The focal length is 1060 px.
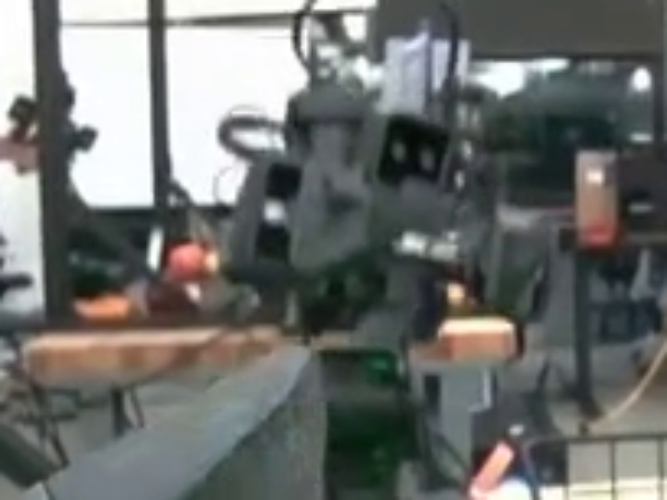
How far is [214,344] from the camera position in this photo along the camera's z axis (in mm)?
1747

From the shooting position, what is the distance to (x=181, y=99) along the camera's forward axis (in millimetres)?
3294

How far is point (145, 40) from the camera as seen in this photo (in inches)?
128.14

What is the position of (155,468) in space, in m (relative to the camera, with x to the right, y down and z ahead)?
(-0.012, 0.016, 0.082)

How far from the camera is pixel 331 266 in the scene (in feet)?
1.778

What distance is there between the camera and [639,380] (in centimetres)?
406.5

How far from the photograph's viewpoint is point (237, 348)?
5.709ft

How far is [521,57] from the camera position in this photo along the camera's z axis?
143.93 inches

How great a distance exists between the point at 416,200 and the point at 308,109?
0.084 m

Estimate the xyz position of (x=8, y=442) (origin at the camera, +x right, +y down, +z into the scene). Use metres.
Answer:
(-0.198, 0.122, 0.733)

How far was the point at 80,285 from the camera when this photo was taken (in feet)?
6.592

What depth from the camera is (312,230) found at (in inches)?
21.67

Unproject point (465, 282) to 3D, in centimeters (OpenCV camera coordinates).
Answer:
(7.7, 1.9, 60.5)
